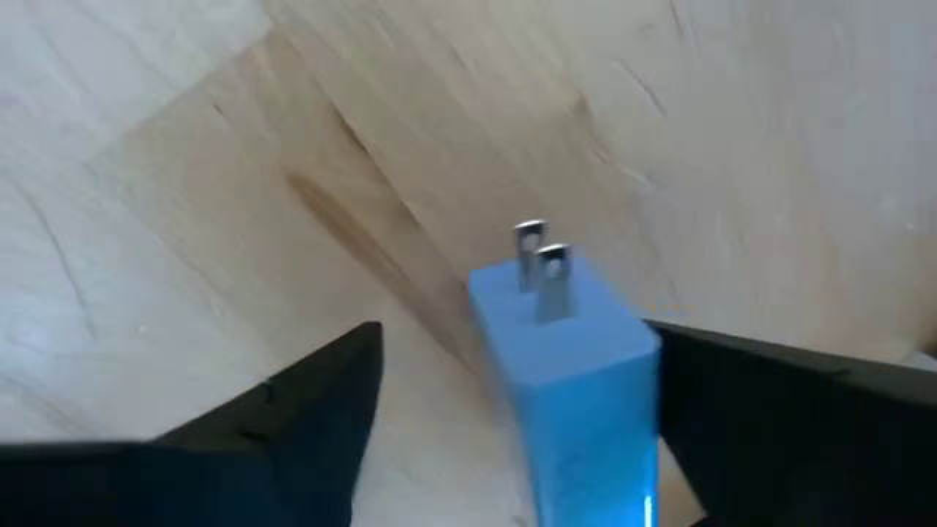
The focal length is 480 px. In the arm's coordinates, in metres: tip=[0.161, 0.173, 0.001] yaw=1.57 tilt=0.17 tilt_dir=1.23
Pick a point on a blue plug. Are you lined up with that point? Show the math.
Blue plug: pixel (570, 365)
Going straight down, the gripper lands at: (513, 343)
Error right in the picture ≈ 0.002 m
Error up in the picture ≈ 0.014 m (as if seen from straight overhead; perspective puts the point's pixel below the landing spot)
Picture right, in the arm's axes = (cos(yaw), sin(yaw)) = (cos(1.57), sin(1.57)) = (0.001, 1.000)
Picture up, in the arm's axes = (-sin(yaw), cos(yaw)) = (-1.000, 0.001)
Move = error right × picture right + error up × picture up = 0.002 × (0.001, 1.000) + 0.014 × (-1.000, 0.001) = (-0.014, 0.002) m
Goal = tip + move = (0.161, 0.173) + (-0.014, 0.002) = (0.147, 0.175) m
Distance to move = √((-0.014)² + 0.002²) = 0.014 m
Lined up (within 0.02 m)? 0.014 < 0.02, so yes
